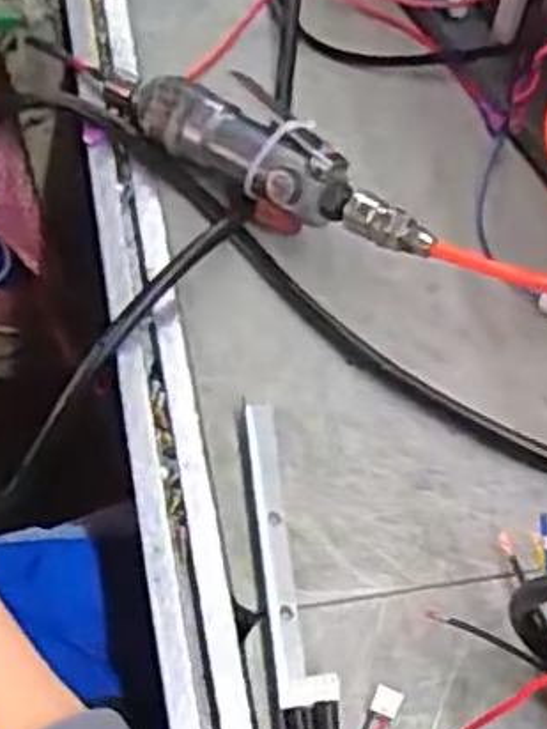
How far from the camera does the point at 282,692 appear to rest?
0.479 m

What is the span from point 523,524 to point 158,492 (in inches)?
7.67

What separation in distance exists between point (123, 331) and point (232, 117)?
0.463 ft

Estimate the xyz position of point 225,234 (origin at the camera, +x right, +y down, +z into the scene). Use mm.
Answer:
(-28, -74, 632)

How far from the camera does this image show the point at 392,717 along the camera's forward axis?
477mm

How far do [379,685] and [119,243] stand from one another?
0.317 metres

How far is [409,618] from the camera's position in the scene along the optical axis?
51.3 cm

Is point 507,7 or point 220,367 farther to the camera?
point 507,7

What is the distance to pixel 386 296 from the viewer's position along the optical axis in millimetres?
623

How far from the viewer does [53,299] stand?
0.914 meters

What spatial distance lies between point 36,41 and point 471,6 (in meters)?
0.285

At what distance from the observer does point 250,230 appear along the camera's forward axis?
2.083 feet

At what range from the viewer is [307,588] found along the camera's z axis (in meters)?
0.516

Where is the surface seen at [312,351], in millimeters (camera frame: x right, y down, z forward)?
(22, -6, 596)

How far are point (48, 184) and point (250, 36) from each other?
19.3 cm

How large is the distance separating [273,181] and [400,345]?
0.116 meters

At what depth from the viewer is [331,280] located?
2.052 feet

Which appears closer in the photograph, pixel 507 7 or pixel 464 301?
pixel 464 301

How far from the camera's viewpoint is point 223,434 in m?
0.562

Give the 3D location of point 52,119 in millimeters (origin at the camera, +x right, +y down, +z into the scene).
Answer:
(-156, -168, 773)
